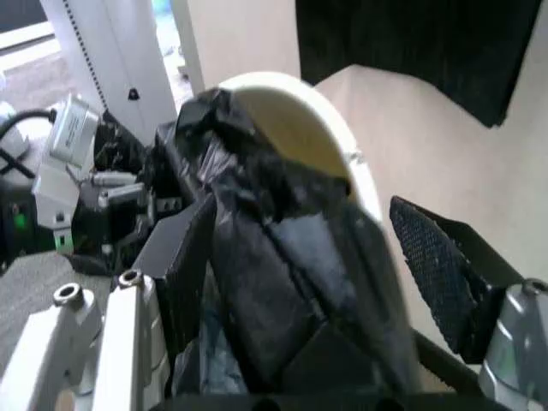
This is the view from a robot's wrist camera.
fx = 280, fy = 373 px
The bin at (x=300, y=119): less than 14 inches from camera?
yes
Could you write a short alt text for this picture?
A robot gripper reaches toward a pale, round-rimmed container with crinkled black plastic draped over it.
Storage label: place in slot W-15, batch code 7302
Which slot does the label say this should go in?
Slot W-15
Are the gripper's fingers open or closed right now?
The gripper is open, with its two fingers spread wide apart.
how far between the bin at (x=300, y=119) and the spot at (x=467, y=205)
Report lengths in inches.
11.8
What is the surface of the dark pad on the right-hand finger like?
It has a rough, finely bumpy texture.
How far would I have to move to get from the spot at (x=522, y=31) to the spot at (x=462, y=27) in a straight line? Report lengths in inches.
2.1
